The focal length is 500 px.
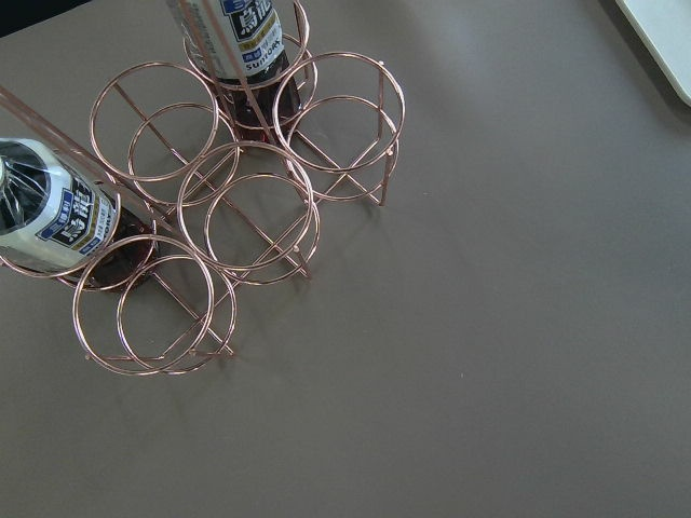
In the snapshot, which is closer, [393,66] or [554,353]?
[554,353]

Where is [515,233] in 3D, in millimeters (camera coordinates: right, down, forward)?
(144, -24, 427)

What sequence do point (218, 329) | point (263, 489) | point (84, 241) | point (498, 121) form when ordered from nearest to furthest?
point (84, 241) < point (263, 489) < point (218, 329) < point (498, 121)

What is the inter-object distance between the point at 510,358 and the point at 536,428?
0.186ft

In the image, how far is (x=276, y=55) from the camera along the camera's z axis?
1.089 feet

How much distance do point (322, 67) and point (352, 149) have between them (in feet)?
0.284

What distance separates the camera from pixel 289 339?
1.355 feet

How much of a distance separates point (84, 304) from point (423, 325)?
0.285m

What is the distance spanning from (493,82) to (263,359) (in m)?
0.320

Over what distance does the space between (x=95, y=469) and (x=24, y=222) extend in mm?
234

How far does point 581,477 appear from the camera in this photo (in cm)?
38.5

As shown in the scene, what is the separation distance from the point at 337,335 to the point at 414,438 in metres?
0.101

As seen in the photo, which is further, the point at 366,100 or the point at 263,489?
the point at 366,100

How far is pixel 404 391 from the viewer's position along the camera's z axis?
40.2cm

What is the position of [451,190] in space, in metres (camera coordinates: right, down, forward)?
(0.092, -0.062, 0.437)

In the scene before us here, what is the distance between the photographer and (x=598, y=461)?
0.387m

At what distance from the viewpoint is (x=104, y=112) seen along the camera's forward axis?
18.16 inches

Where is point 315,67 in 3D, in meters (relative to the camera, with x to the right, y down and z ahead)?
(-0.028, -0.179, 0.461)

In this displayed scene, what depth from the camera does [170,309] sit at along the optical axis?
0.420 m

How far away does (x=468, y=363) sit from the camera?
40.6cm

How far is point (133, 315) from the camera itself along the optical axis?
1.377 feet

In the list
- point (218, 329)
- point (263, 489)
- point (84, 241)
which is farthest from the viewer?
point (218, 329)

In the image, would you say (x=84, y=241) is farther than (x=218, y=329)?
No
